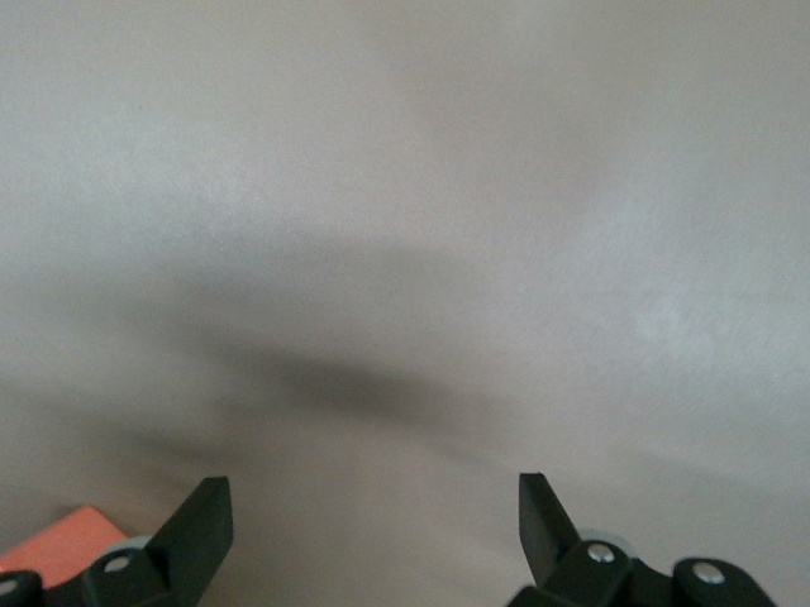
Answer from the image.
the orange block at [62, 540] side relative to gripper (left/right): left
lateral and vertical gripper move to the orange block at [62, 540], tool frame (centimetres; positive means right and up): -16.8, -7.3
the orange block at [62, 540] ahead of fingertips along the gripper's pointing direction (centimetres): 8.3
